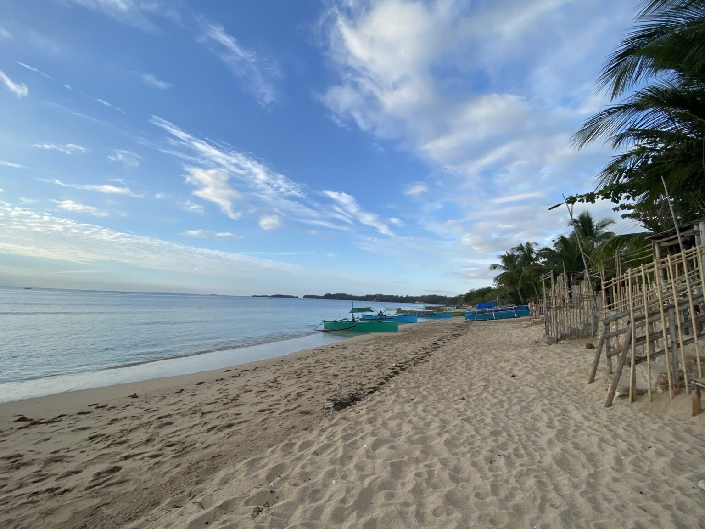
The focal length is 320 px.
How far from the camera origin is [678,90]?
5406 mm

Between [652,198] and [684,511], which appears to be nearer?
[684,511]

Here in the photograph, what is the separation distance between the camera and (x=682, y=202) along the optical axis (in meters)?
10.1

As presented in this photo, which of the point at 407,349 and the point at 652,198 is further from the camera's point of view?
the point at 407,349

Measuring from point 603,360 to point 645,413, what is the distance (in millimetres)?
3052

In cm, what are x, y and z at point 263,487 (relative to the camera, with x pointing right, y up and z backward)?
(-86, -215, -312)

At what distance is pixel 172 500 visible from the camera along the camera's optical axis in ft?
10.3

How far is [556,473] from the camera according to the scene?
10.4ft

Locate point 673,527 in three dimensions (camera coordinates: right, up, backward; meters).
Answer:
(2.34, -1.92, -2.36)

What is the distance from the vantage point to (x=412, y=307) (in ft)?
236

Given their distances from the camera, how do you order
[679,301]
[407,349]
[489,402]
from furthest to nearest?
[407,349] > [489,402] > [679,301]

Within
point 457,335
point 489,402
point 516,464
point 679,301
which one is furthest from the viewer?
point 457,335

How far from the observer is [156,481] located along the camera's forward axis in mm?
3574

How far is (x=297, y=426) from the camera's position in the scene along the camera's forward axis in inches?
194

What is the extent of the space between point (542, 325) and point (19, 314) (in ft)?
144

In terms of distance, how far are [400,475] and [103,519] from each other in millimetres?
2789

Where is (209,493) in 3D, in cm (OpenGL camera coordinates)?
(-138, -221, -312)

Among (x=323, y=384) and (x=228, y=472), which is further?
(x=323, y=384)

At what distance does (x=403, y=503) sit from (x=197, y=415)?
455 centimetres

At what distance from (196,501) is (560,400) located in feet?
17.7

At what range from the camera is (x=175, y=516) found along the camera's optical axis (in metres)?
2.80

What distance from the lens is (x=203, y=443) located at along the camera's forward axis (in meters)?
4.55

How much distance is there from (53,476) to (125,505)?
151cm
